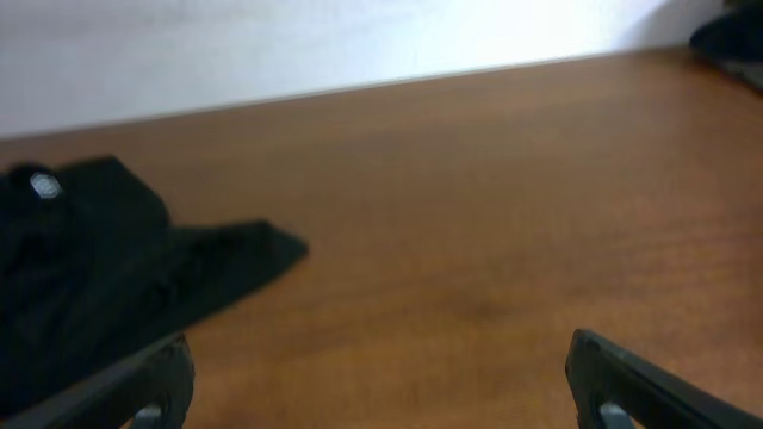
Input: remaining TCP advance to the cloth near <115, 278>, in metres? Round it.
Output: 0.16m
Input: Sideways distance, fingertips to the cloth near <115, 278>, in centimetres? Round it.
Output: left: 19cm
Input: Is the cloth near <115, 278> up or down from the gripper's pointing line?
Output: down
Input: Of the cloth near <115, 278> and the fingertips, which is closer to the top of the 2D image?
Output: the cloth near <115, 278>
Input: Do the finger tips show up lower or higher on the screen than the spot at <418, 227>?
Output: lower
